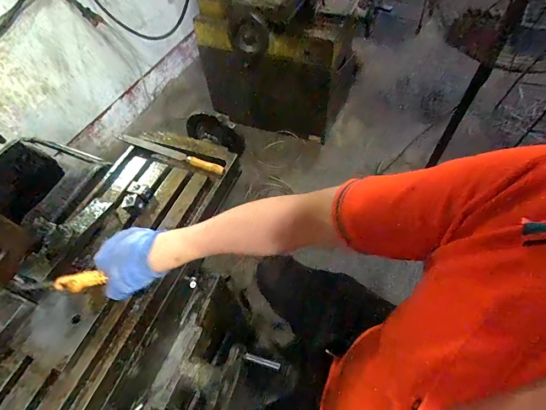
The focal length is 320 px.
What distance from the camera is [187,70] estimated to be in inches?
86.93

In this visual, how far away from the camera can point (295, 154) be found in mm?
1649

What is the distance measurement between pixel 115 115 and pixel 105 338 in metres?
1.819

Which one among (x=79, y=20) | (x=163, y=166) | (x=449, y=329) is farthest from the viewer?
(x=79, y=20)

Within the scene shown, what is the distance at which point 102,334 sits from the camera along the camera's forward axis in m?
0.473

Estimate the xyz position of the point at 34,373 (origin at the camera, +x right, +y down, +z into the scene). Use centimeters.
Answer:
(-33.1, 23.4, 44.0)

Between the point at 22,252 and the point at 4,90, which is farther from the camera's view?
the point at 4,90

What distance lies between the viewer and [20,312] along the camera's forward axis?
463 millimetres

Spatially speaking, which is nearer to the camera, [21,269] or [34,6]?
[21,269]

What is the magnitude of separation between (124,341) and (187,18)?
74.98 inches

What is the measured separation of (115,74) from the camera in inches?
72.25

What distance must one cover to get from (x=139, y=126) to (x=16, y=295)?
186.1 centimetres

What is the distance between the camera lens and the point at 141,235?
457mm

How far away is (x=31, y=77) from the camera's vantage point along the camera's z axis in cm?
147.0

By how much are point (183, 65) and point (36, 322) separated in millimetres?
2420

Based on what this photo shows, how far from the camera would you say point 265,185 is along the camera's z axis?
5.399 ft

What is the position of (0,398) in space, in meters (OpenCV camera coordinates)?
(-0.372, 0.264, 0.433)

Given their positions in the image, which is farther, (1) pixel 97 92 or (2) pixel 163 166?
(1) pixel 97 92

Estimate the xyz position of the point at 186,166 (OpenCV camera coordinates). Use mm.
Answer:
(-183, -82, 671)

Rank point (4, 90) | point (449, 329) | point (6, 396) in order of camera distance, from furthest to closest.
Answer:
point (4, 90), point (6, 396), point (449, 329)

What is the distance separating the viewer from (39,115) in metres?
1.527

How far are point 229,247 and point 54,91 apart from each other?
1.695 metres

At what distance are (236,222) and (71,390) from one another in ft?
1.050
